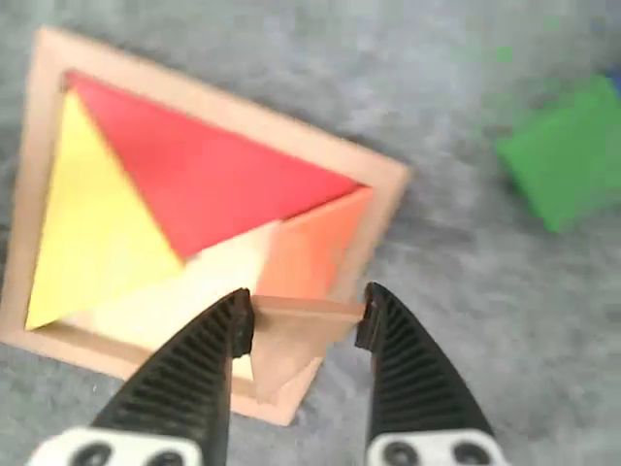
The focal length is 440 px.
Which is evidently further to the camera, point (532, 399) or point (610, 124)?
point (532, 399)

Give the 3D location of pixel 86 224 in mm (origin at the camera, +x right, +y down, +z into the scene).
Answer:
(-78, -1, 158)

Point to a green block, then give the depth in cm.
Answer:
[568, 149], 13.6 cm

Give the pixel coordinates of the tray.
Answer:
[44, 146]

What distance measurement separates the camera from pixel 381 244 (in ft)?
0.546

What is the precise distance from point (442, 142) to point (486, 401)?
0.388ft

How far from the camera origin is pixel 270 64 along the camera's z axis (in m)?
0.143

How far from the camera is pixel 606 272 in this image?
0.170 metres

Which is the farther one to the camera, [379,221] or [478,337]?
[478,337]

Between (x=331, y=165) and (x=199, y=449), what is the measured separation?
0.096 m

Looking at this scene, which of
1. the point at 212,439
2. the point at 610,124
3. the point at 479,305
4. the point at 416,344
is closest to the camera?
the point at 212,439

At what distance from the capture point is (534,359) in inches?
7.30

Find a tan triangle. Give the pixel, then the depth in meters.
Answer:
(289,342), 0.128 meters

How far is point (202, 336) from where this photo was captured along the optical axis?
101 mm

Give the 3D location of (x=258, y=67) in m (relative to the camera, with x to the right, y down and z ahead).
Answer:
(-0.015, -0.052, 0.144)

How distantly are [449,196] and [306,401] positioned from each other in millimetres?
108

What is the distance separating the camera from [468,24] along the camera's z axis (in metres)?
0.138

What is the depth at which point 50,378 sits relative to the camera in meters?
0.191

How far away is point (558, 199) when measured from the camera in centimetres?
14.2

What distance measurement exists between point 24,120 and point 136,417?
12.2 cm
